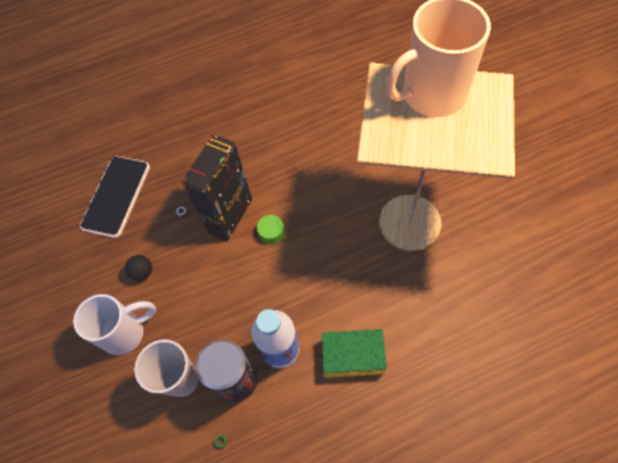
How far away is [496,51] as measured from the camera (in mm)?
1064

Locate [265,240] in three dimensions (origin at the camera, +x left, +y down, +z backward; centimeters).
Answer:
(7.2, 1.6, -89.7)

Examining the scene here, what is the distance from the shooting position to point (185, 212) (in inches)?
36.68

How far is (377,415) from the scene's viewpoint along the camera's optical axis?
77.6 centimetres

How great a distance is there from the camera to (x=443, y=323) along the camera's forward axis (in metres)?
0.83

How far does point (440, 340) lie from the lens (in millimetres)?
819

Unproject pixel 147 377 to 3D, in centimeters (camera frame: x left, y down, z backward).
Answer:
(22.4, 20.3, -74.7)

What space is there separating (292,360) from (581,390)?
43.1 centimetres

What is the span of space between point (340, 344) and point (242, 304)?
7.05 inches

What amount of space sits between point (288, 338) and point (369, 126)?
0.30 m

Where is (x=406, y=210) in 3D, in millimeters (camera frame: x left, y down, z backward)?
(-167, -36, -911)

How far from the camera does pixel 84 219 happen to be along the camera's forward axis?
93.7 centimetres

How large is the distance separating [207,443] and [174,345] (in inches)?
6.27

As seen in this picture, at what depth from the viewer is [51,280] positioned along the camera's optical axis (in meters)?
0.90

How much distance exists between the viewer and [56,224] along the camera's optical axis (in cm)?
94.5

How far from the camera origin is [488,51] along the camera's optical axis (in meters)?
1.06

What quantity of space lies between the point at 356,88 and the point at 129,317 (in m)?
0.59

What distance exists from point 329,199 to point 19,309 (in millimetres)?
541
